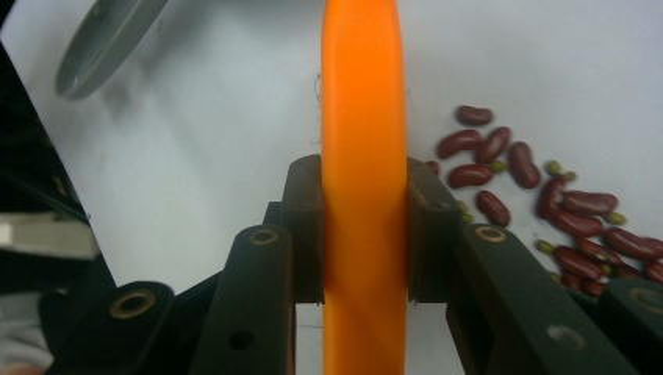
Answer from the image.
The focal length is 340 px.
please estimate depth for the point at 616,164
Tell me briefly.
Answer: Looks like 11.5 cm.
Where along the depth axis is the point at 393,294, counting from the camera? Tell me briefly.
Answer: Around 7.6 cm.
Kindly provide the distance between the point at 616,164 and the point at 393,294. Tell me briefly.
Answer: It's about 9.7 cm.
